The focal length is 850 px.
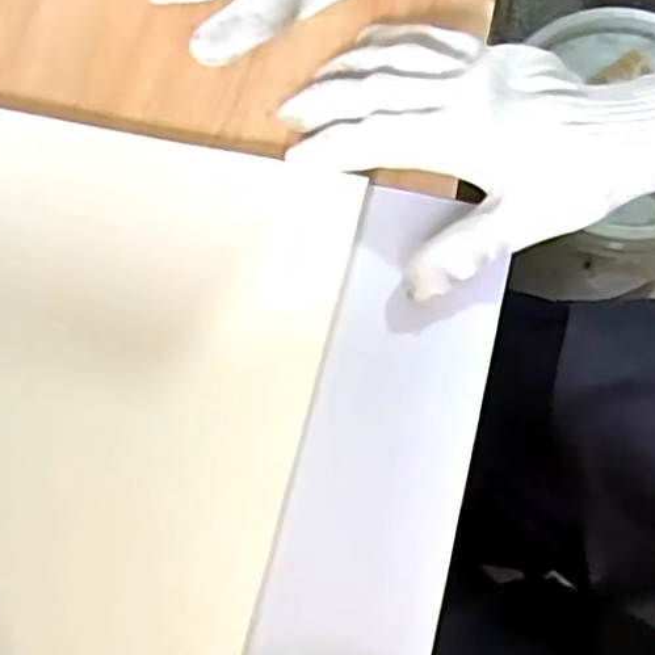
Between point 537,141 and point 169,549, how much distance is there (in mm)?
222

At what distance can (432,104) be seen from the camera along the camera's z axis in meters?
0.365

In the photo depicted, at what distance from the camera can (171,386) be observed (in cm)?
36.5

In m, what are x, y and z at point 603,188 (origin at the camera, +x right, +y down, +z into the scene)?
(0.116, -0.059, 0.347)

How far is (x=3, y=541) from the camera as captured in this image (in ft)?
1.164

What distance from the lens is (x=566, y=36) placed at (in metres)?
0.804

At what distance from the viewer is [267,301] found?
37.6 cm

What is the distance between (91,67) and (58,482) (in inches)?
8.16

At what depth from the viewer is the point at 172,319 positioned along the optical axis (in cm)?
37.2

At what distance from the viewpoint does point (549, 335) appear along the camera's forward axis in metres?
0.476

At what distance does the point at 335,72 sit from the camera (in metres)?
0.396

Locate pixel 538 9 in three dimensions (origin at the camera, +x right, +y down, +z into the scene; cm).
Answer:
(36.1, -54.2, 140.9)

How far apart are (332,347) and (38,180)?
0.155m

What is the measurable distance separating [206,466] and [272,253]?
3.78 inches

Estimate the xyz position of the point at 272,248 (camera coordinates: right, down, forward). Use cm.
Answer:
(-2.4, -3.6, 38.3)

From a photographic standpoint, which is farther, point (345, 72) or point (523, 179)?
point (345, 72)

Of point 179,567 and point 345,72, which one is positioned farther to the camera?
point 345,72

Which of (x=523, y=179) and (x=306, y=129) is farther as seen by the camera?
(x=306, y=129)

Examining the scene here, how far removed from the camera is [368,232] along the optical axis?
0.385m

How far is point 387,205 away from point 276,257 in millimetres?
57

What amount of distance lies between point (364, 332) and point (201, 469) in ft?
0.288
